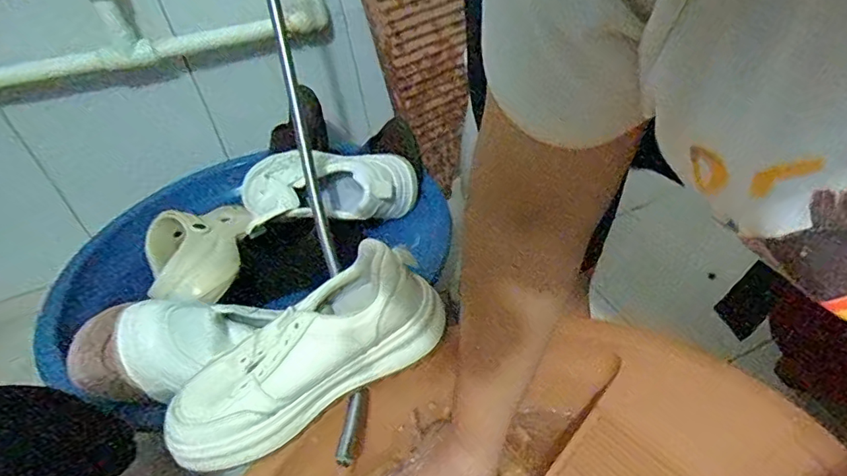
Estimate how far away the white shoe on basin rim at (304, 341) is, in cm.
43.6
